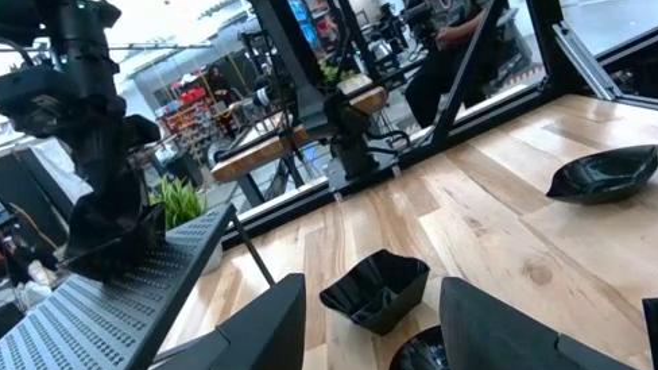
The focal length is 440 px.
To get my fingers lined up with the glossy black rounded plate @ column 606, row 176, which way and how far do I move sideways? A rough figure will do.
24 cm to the right
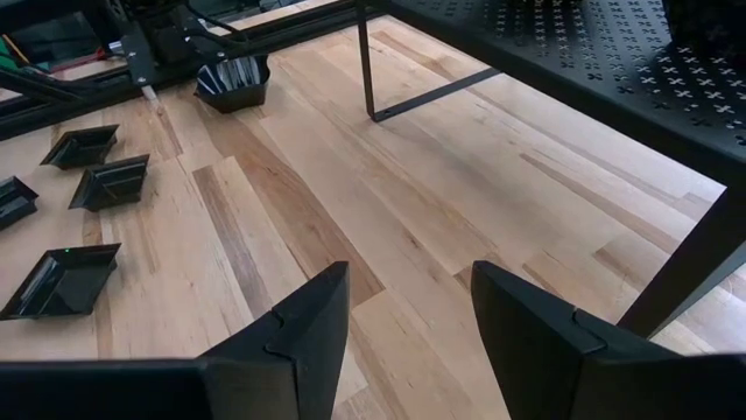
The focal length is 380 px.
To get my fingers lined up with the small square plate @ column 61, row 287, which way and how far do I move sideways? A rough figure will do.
26 cm to the left
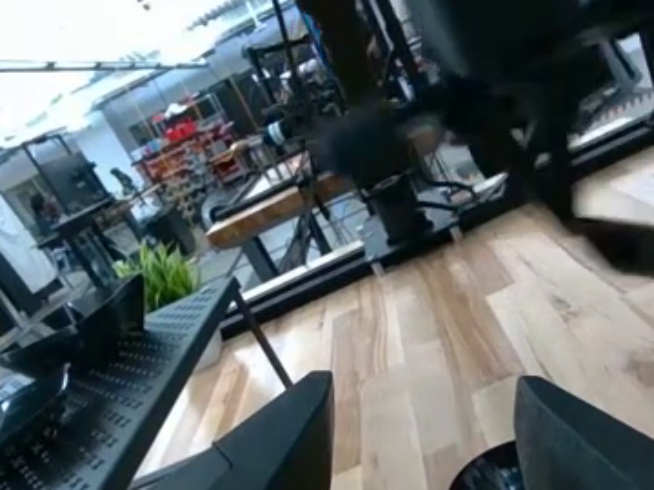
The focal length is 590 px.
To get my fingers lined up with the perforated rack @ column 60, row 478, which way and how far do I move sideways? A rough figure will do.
17 cm to the left
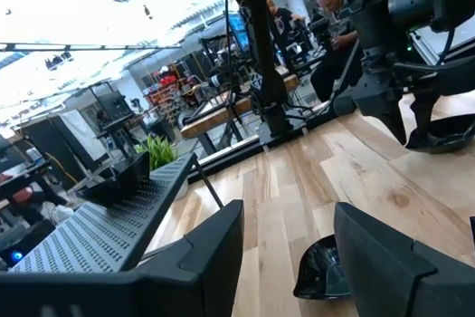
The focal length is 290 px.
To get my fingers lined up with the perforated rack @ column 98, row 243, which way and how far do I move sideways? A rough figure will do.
20 cm to the left
